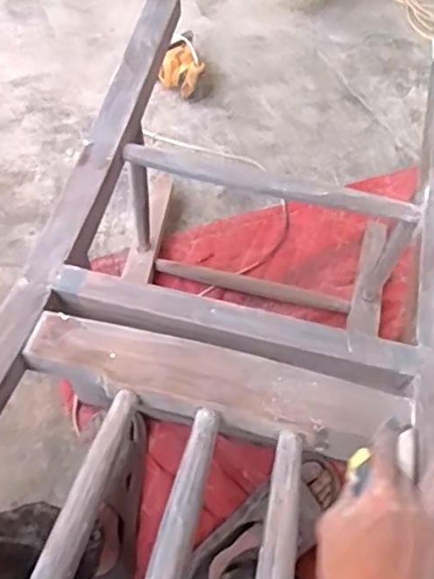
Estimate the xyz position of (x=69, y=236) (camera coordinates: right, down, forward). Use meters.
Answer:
(-0.158, -0.058, 0.637)

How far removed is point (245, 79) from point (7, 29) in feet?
2.001

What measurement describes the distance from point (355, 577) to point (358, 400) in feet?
0.542

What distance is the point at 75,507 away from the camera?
0.491 meters

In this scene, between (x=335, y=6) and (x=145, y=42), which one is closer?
(x=145, y=42)

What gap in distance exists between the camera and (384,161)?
51.96 inches

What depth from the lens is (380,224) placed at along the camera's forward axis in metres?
1.169

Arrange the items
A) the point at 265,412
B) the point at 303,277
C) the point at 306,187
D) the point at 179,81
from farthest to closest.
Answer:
the point at 179,81 > the point at 303,277 > the point at 306,187 > the point at 265,412

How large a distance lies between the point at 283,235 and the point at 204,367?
672 mm

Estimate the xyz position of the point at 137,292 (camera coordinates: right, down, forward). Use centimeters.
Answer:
(-8.0, 0.2, 60.5)

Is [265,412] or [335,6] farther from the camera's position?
[335,6]

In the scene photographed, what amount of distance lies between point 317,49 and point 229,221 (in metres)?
0.578

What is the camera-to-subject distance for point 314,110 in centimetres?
134.6

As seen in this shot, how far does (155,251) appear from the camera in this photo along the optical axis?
1.125 m

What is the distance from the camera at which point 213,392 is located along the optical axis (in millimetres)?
545

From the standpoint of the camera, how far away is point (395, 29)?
1480mm

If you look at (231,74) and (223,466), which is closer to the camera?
(223,466)

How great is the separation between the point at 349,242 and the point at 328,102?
15.06 inches

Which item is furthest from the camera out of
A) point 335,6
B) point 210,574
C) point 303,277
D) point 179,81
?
point 335,6

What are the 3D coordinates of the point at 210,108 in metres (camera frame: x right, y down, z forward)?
(-0.015, -0.424, 1.362)

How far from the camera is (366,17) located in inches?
59.40

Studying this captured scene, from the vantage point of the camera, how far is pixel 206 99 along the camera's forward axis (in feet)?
4.472

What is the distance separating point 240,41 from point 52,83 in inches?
18.84
